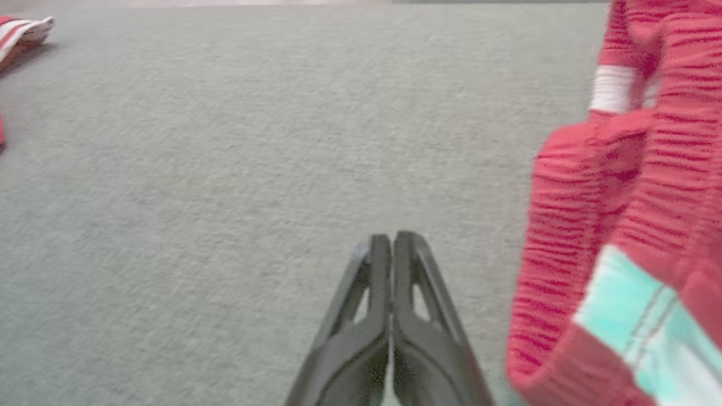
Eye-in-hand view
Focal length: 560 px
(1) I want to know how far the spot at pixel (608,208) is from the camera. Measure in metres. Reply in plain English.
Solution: In camera coordinates, the spot at pixel (608,208) has a depth of 0.136 m.
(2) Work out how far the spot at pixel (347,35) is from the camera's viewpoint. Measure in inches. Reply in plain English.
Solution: The distance from the camera to the spot at pixel (347,35) is 12.4 in.
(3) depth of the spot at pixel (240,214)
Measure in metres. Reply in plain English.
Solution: In this image, the depth of the spot at pixel (240,214) is roughly 0.205 m.
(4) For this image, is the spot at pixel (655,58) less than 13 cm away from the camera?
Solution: no
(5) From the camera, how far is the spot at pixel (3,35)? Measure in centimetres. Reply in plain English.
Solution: The spot at pixel (3,35) is at a depth of 35.9 cm.
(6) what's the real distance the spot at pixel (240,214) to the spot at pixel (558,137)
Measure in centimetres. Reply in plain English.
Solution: The segment joining the spot at pixel (240,214) and the spot at pixel (558,137) has a length of 11.3 cm.
